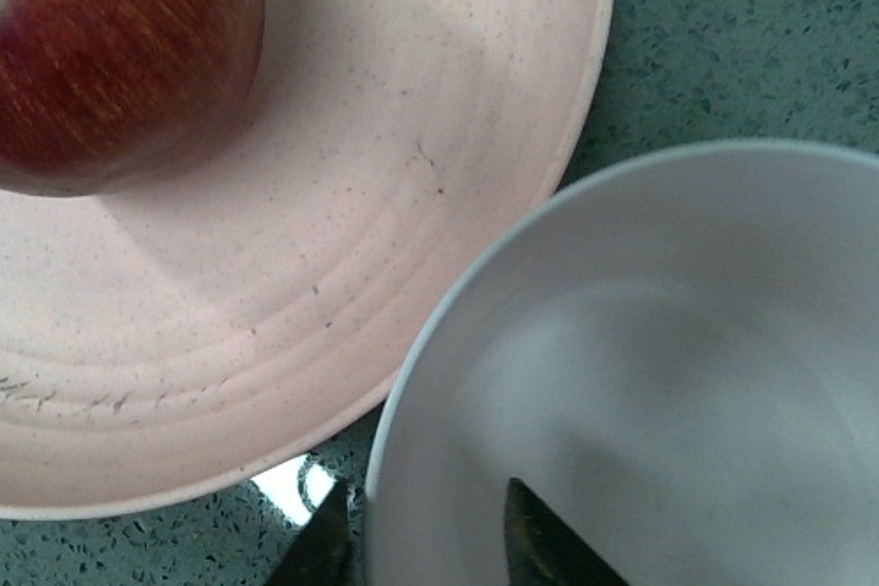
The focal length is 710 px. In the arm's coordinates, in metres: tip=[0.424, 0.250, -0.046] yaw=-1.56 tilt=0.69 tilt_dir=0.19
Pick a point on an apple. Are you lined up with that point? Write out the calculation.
Apple: at (34, 48)
Going straight down, the gripper lands at: (417, 489)
Offset right in the image ≈ -0.051 m
Offset up in the image ≈ 0.062 m
Image right, in the arm's axes = (cos(yaw), sin(yaw)) = (cos(-1.56), sin(-1.56)) = (0.011, -1.000)
Image up, in the arm's axes = (-sin(yaw), cos(yaw)) = (1.000, 0.011)
Move = offset right × image right + offset up × image up = -0.051 × (0.011, -1.000) + 0.062 × (1.000, 0.011) = (0.061, 0.052) m
New position = tip + move = (0.424, 0.250) + (0.061, 0.052) = (0.485, 0.302) m
Distance to move = √(0.061² + 0.052²) = 0.080 m
Lined up (within 0.02 m)? 0.080 ≥ 0.02, so no
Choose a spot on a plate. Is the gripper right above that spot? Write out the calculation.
Plate: at (126, 352)
Going straight down, the gripper lands at: (417, 489)
Offset right in the image ≈ -0.069 m
Offset up in the image ≈ 0.028 m
Image right, in the arm's axes = (cos(yaw), sin(yaw)) = (cos(-1.56), sin(-1.56)) = (0.011, -1.000)
Image up, in the arm's axes = (-sin(yaw), cos(yaw)) = (1.000, 0.011)
Move = offset right × image right + offset up × image up = -0.069 × (0.011, -1.000) + 0.028 × (1.000, 0.011) = (0.027, 0.069) m
New position = tip + move = (0.424, 0.250) + (0.027, 0.069) = (0.451, 0.319) m
Distance to move = √(0.027² + 0.069²) = 0.074 m
Lined up (within 0.02 m)? 0.074 ≥ 0.02, so no
